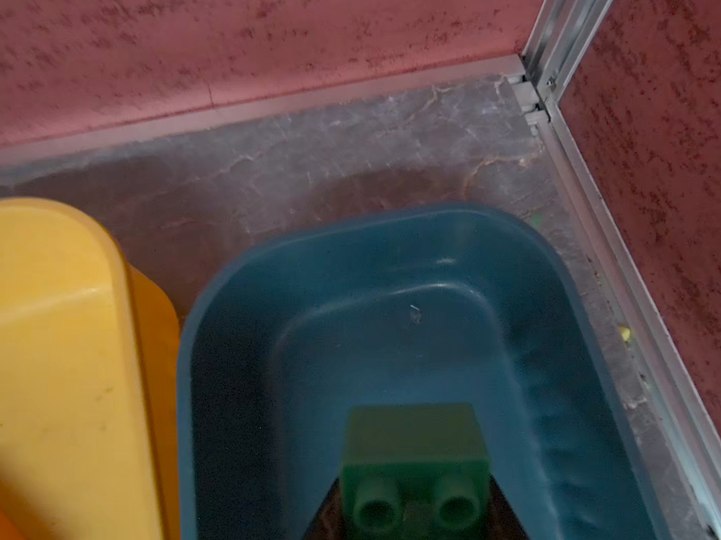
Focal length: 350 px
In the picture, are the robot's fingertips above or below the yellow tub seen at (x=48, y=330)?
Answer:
below
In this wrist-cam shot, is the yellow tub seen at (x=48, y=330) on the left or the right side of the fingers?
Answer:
left
